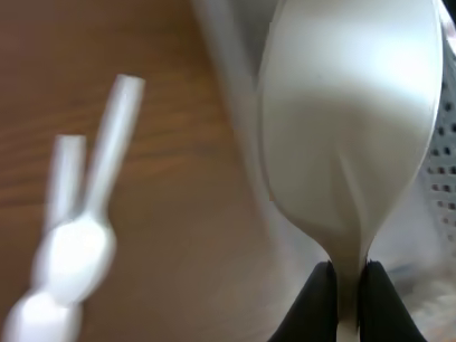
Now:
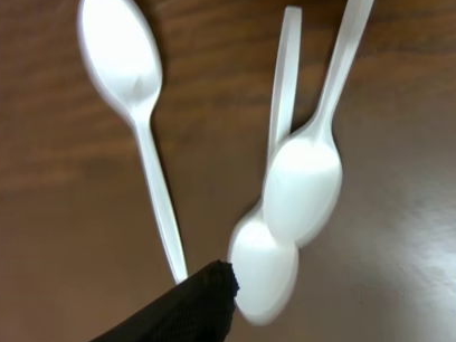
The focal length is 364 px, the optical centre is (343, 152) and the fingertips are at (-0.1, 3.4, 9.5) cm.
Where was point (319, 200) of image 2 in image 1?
[93, 264]
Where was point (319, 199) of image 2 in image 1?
[93, 263]
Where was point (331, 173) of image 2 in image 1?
[103, 243]
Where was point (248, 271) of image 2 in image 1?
[34, 338]
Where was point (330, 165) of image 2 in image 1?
[102, 236]
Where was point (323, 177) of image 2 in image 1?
[96, 247]
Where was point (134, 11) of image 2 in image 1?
out of view
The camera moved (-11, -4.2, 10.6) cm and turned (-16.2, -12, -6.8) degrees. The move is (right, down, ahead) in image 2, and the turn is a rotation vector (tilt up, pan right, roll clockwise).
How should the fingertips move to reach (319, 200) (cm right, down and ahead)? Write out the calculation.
Match in image 1: (93, 264)
Lens distortion: small
Corrected for the turn = (93, 264) rotated by (16.2, 12, 6.8) degrees = (194, 130)
Disparity in x = 194 - 319 = -125 px
Pixels from centre = 194 - 343 = -149 px
Depth = (focal length × move right - pixels from centre × move ahead) / disparity = (364 × (-11) - (-149) × 10.6) / (-125) = (-4004 - (-1579.4)) / (-125) = -2424.6 / (-125) = 19.4 cm
Right of the camera = (x - centre x) × depth / focal length = (319 - 343) × 19.4 / 364 = -1.3 cm
Down from the camera = (y - centre y) × depth / focal length = (200 - 152) × 19.4 / 364 = 2.6 cm
From the fingertips = (right, down, depth) - fingertips = (-1.3, 2.6, 19.4) - (-0.1, 3.4, 9.5) = (-1.2, -0.8, 9.9) cm
Between the fingers? no
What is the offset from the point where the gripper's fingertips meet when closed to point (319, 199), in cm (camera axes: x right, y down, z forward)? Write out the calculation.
Match in image 1: (93, 263)
Lens distortion: small
Corrected for the turn = (93, 263) rotated by (16.2, 12, 6.8) degrees = (194, 129)
Disparity in x = 194 - 319 = -125 px
Pixels from centre = 194 - 343 = -149 px
Depth = (focal length × move right - pixels from centre × move ahead) / disparity = (364 × (-11) - (-149) × 10.6) / (-125) = (-4004 - (-1579.4)) / (-125) = -2424.6 / (-125) = 19.4 cm
Right of the camera = (x - centre x) × depth / focal length = (319 - 343) × 19.4 / 364 = -1.3 cm
Down from the camera = (y - centre y) × depth / focal length = (199 - 152) × 19.4 / 364 = 2.5 cm
From the fingertips = (right, down, depth) - fingertips = (-1.3, 2.5, 19.4) - (-0.1, 3.4, 9.5) = (-1.2, -0.9, 9.9) cm
Between the fingers? no
